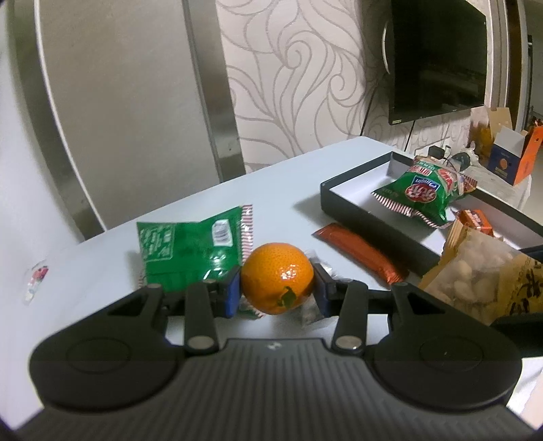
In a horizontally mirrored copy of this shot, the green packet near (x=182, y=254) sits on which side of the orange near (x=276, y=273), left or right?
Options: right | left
right

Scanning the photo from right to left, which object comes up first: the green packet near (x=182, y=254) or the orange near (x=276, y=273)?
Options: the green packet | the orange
the orange

